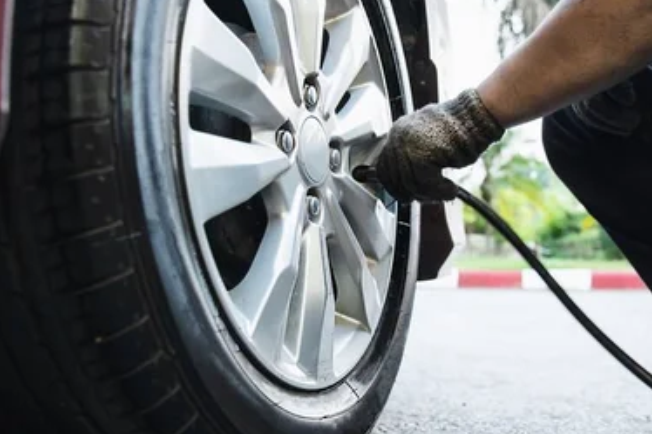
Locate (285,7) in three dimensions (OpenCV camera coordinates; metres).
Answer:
(-0.05, -0.26, 1.28)

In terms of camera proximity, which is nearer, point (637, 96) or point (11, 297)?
point (11, 297)

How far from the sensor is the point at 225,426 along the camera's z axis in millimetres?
1042

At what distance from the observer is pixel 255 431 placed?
108 cm

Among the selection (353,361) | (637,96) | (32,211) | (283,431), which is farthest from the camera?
(637,96)

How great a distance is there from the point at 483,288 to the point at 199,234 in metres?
6.79

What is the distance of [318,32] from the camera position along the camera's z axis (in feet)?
4.50

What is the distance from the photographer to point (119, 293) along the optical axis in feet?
3.10

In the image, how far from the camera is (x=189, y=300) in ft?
3.30

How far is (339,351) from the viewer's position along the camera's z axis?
1.37 meters

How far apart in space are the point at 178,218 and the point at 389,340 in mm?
550

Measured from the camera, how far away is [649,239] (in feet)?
5.86

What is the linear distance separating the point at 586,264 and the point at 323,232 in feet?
36.9

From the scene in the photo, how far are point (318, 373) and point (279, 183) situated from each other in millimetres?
242

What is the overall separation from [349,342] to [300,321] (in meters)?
0.16

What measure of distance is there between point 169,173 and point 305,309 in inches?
13.3

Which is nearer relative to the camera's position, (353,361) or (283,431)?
(283,431)

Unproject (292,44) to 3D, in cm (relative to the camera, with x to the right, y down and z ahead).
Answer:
(-4, -22, 129)

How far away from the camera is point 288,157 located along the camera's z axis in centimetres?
126

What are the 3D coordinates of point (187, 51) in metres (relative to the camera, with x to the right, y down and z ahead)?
(-0.15, -0.17, 1.07)

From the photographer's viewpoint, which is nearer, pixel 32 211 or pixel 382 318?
pixel 32 211

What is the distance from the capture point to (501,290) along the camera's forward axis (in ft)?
23.8

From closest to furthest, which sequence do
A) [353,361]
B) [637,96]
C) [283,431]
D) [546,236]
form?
[283,431] → [353,361] → [637,96] → [546,236]
